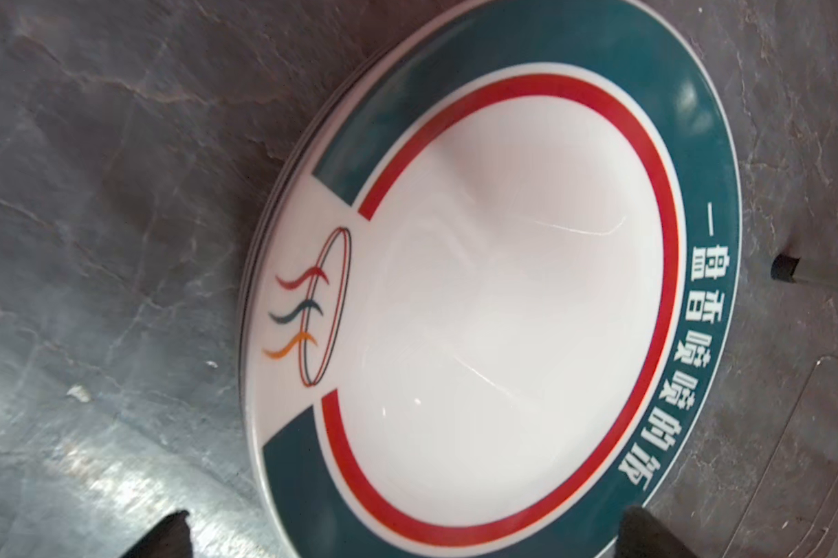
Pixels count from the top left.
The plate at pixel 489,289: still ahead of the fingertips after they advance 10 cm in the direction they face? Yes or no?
No
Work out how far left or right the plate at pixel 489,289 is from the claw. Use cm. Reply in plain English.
To be in line with the plate at pixel 489,289, the fingertips should slide 2.9 cm to the right.
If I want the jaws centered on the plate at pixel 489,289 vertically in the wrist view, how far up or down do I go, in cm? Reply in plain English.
The TCP, moving up or down in the tool frame to center on the plate at pixel 489,289, needs to go 1.2 cm up.
